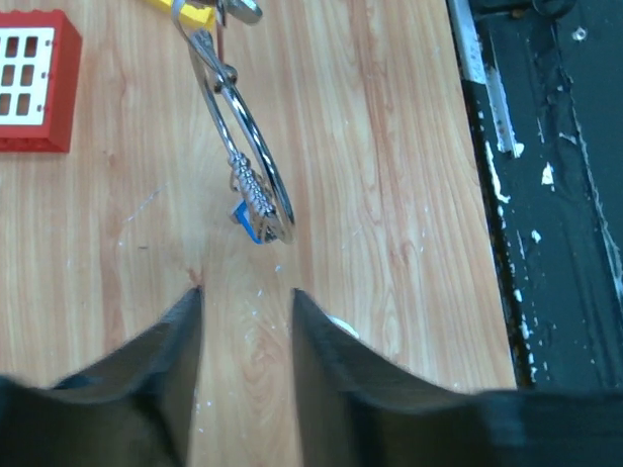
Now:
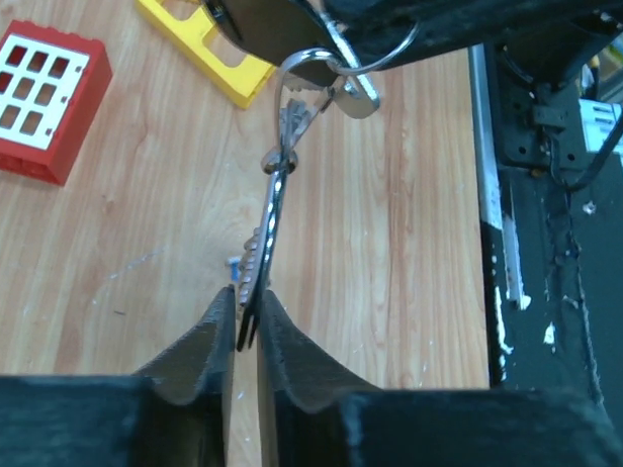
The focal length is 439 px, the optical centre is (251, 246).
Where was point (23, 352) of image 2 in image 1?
[76, 296]
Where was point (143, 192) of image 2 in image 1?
[136, 139]
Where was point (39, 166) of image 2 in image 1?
[42, 140]
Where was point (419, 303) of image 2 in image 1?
[409, 176]
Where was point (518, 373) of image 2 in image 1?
[517, 218]
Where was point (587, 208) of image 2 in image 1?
[577, 35]
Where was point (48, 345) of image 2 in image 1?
[93, 286]
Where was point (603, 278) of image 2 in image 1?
[601, 105]
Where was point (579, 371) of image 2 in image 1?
[580, 203]
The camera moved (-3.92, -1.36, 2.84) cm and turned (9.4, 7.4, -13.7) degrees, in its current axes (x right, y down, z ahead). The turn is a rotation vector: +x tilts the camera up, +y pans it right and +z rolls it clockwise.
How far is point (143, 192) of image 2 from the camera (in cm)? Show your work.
In image 1: (136, 139)
Lens distortion: small
Without the rotation = (136, 139) rotated by (-9.4, -7.4, 13.7) degrees = (99, 179)
Shift in x = 99 - 143 = -44 px
Pixels from centre = 99 - 251 = -152 px
Depth = (focal length * move right - pixels from centre * move ahead) / shift = (439 * (-3.92) - (-152) * 2.84) / (-44) = (-1720.88 - (-431.68)) / (-44) = -1289.2 / (-44) = 29.3 cm
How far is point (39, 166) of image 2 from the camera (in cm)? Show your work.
In image 1: (42, 140)
Lens distortion: small
Without the rotation = (42, 140) rotated by (-9.4, -7.4, 13.7) degrees = (2, 154)
Shift in x = 2 - 39 = -37 px
Pixels from centre = 2 - 251 = -249 px
Depth = (focal length * move right - pixels from centre * move ahead) / shift = (439 * (-3.92) - (-249) * 2.84) / (-37) = (-1720.88 - (-707.16)) / (-37) = -1013.72 / (-37) = 27.4 cm
